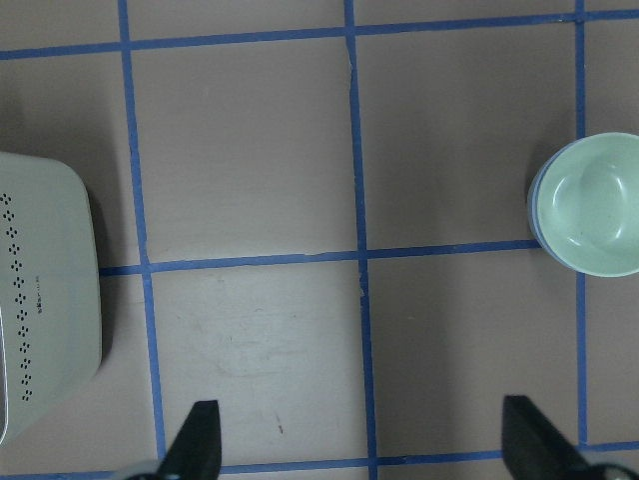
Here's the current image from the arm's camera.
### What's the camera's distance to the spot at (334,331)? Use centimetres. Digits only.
51.4

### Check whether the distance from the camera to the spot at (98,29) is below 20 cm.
no

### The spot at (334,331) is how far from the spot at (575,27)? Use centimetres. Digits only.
41.4

